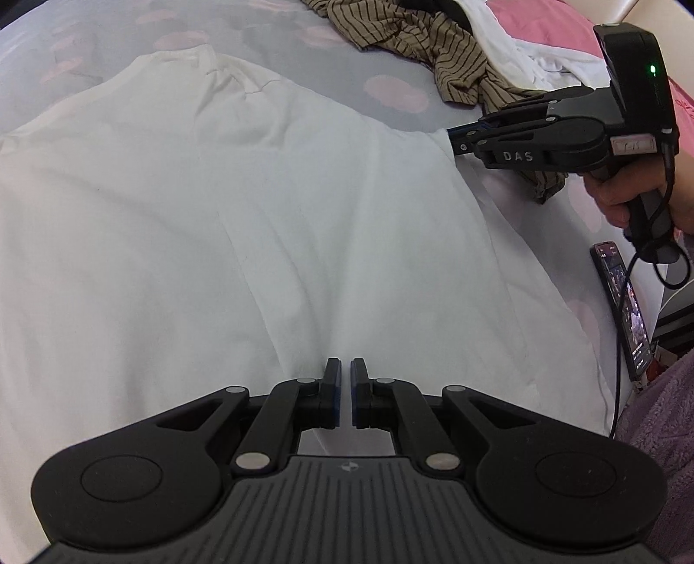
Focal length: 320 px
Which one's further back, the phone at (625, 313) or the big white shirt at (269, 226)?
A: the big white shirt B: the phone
B
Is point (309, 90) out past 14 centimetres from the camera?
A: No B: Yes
B
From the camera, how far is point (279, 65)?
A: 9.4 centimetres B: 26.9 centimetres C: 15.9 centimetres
B
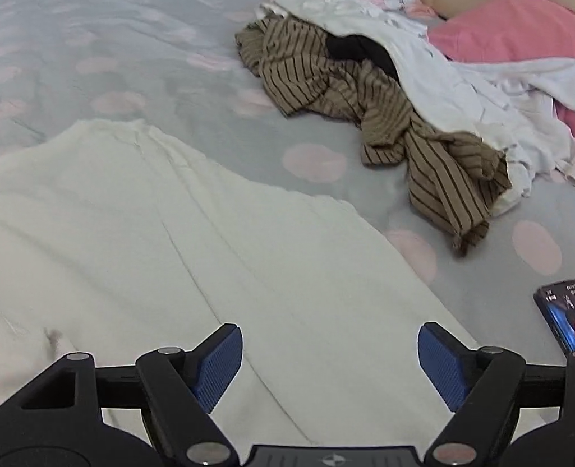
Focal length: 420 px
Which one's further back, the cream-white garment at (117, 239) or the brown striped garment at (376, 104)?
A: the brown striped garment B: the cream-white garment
A
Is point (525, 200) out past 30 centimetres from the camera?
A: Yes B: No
A
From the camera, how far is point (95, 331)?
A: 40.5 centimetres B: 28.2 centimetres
B
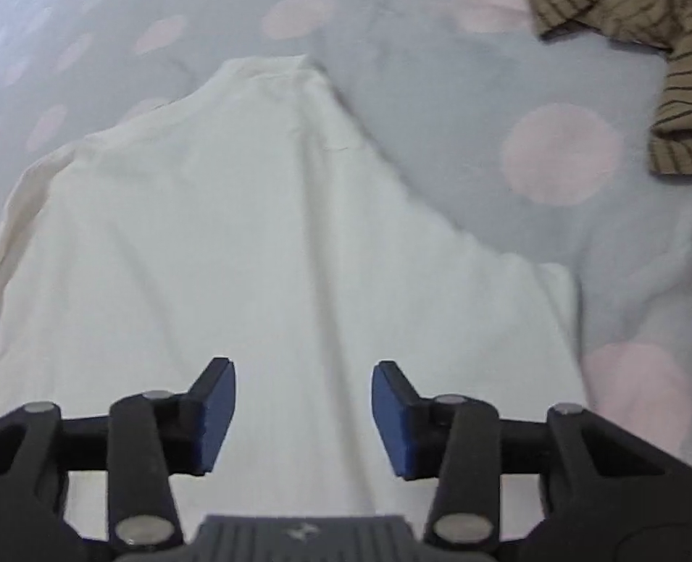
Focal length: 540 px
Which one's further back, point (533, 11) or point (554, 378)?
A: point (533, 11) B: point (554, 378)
A
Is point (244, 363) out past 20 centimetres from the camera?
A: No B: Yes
B
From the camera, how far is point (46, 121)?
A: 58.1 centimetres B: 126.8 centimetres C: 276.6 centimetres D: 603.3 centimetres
A
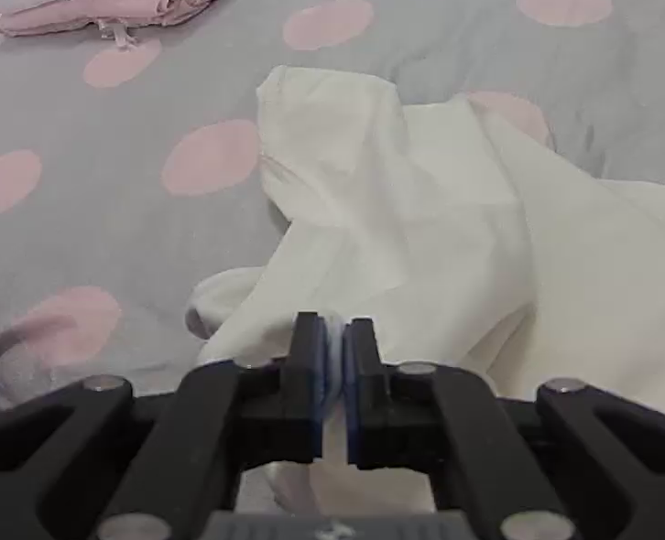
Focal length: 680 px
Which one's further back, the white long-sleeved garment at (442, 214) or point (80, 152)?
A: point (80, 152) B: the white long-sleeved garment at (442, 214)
A
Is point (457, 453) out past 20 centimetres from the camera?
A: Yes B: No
B
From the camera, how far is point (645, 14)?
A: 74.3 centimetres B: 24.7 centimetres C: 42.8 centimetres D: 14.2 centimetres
C
